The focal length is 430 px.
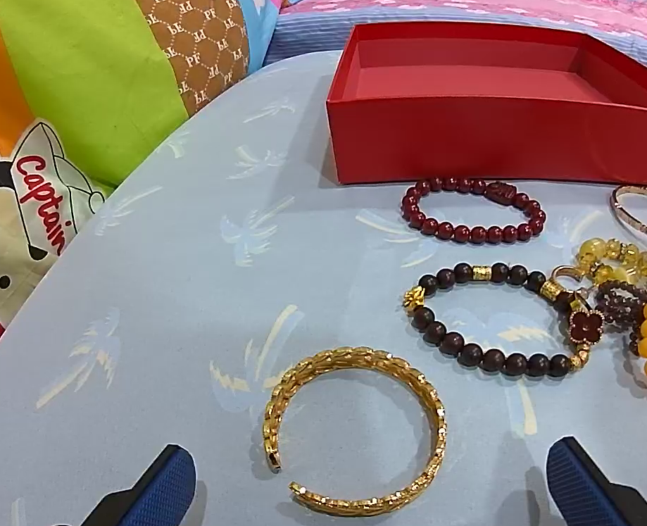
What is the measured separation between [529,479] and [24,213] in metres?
0.341

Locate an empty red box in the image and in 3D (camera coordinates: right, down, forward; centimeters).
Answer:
(521,142), at (10.0, -6.5, 20.3)

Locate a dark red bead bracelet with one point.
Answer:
(473,209)

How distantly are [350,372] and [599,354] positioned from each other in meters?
0.093

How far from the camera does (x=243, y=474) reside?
0.123 meters

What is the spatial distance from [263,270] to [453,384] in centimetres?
9.9

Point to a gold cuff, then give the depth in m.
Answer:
(356, 431), 0.129 m

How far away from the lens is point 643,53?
0.402 metres

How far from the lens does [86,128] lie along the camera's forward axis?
289mm

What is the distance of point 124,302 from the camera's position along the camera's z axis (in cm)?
19.4

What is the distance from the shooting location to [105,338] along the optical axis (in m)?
0.178

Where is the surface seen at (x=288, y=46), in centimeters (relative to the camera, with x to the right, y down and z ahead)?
(-5.5, -30.5, 55.6)

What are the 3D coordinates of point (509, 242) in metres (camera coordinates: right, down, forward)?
(0.085, -0.011, 0.186)

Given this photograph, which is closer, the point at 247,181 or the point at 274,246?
the point at 274,246

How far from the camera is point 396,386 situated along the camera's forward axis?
14.0 cm

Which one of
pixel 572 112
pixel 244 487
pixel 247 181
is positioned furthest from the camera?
pixel 247 181

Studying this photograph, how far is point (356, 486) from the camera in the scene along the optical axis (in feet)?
0.379

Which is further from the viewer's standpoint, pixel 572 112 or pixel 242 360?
pixel 572 112

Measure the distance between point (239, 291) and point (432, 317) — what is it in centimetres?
8.4

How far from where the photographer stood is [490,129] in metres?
0.201
